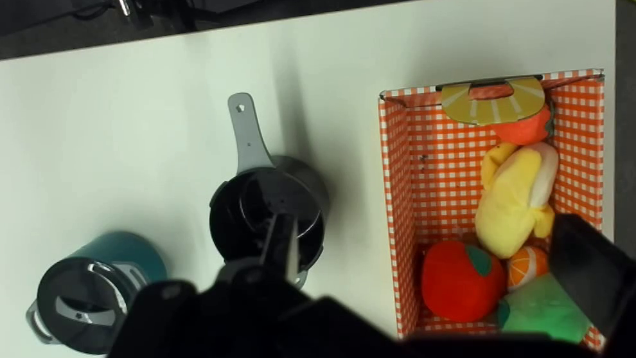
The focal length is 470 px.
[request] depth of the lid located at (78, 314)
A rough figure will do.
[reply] about 49 cm
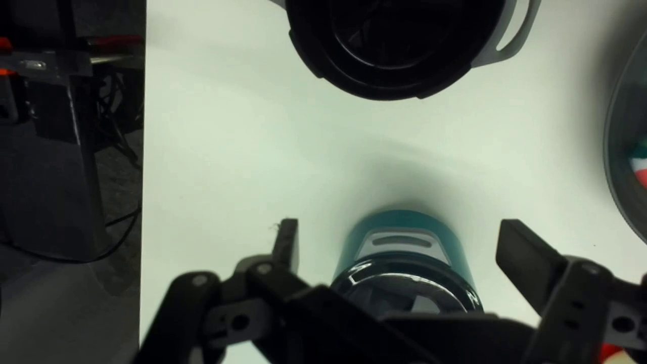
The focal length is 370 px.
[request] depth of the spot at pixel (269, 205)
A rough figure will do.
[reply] about 36 cm
